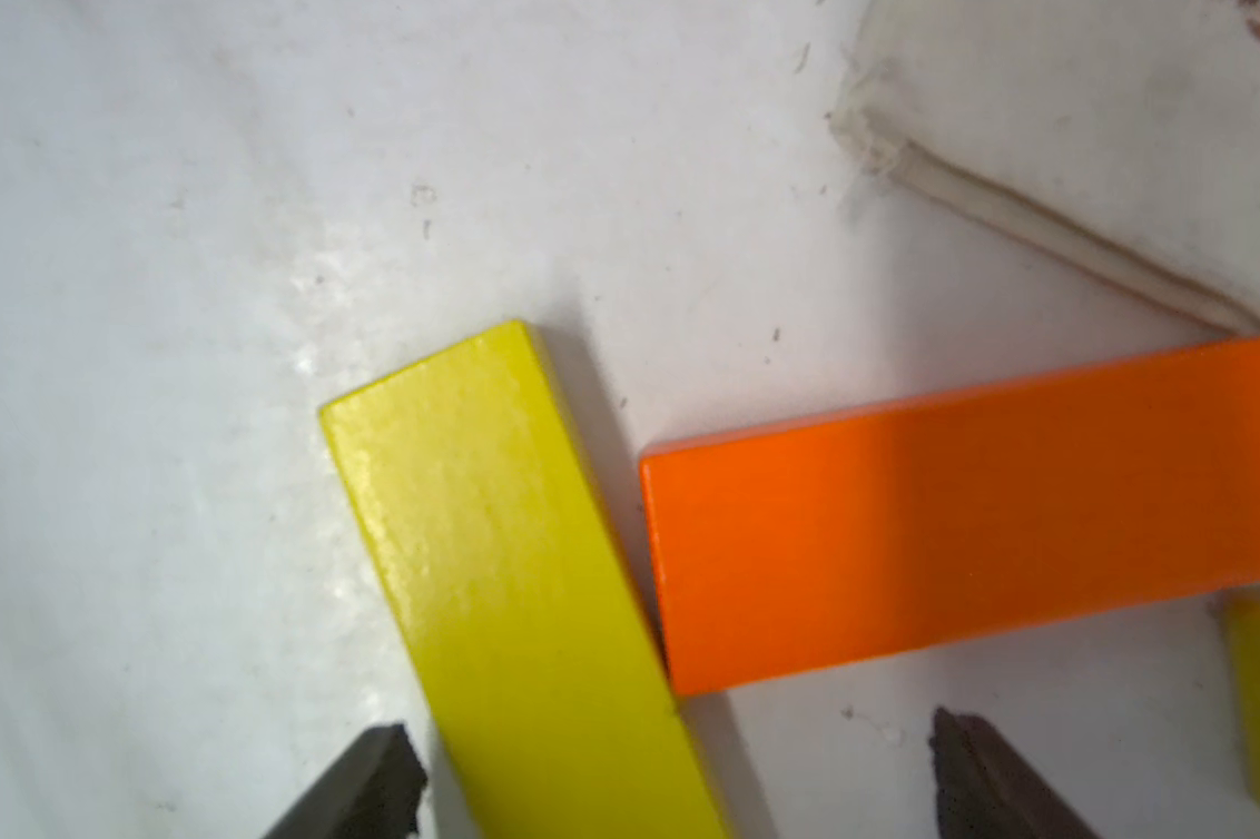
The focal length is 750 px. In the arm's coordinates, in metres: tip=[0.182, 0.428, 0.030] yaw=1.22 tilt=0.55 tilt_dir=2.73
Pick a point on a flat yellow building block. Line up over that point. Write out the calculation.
Flat yellow building block: pixel (537, 644)
Going straight down, the gripper lands at: (672, 763)
Error right in the picture ≈ -0.018 m
Error up in the picture ≈ 0.014 m
Picture right, in the arm's axes = (cos(yaw), sin(yaw)) = (cos(1.22), sin(1.22)) = (0.344, 0.939)
Picture up, in the arm's axes = (-sin(yaw), cos(yaw)) = (-0.939, 0.344)
Move = error right × picture right + error up × picture up = -0.018 × (0.344, 0.939) + 0.014 × (-0.939, 0.344) = (-0.019, -0.012) m
Goal = tip + move = (0.182, 0.428) + (-0.019, -0.012) = (0.163, 0.416) m
Distance to move = √((-0.019)² + (-0.012)²) = 0.022 m
Lined up before the move (within 0.02 m)? 0.022 ≥ 0.02, so no
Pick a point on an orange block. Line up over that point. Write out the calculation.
Orange block: pixel (985, 506)
Going straight down, the gripper lands at: (672, 763)
Error right in the picture ≈ 0.041 m
Error up in the picture ≈ 0.031 m
Picture right, in the arm's axes = (cos(yaw), sin(yaw)) = (cos(1.22), sin(1.22)) = (0.344, 0.939)
Picture up, in the arm's axes = (-sin(yaw), cos(yaw)) = (-0.939, 0.344)
Move = error right × picture right + error up × picture up = 0.041 × (0.344, 0.939) + 0.031 × (-0.939, 0.344) = (-0.015, 0.049) m
Goal = tip + move = (0.182, 0.428) + (-0.015, 0.049) = (0.167, 0.477) m
Distance to move = √((-0.015)² + 0.049²) = 0.051 m
Lined up before the move (within 0.02 m)? 0.051 ≥ 0.02, so no
